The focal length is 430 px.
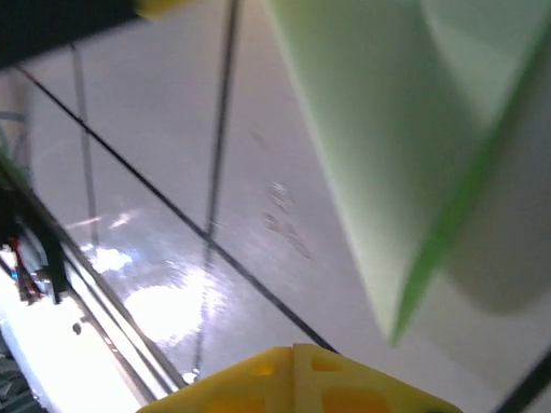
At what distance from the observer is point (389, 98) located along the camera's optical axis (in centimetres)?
8.6

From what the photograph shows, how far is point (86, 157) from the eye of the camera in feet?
0.713

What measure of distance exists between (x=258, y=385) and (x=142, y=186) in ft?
0.419

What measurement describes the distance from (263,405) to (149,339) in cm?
18.7

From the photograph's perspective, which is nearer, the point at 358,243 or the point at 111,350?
the point at 358,243

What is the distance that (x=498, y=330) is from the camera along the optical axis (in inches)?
3.31

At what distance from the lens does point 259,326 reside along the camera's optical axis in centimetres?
14.9

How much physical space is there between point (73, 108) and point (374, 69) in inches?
6.78

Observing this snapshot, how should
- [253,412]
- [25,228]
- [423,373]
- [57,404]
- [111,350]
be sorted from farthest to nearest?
[57,404] > [25,228] > [111,350] > [423,373] > [253,412]

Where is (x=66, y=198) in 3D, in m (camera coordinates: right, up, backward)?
(-0.130, 0.005, -0.265)

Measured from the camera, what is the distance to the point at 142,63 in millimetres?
150

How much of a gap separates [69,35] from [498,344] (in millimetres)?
99

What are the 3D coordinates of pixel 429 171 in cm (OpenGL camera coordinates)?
(3.1, 0.7, -8.4)

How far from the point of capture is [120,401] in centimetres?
33.4

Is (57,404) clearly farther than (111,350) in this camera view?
Yes

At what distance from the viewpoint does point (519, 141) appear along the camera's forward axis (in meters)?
0.071

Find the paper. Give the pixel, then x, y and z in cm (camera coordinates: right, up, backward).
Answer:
(412,88), at (2.6, 2.3, -8.2)

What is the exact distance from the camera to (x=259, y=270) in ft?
0.453
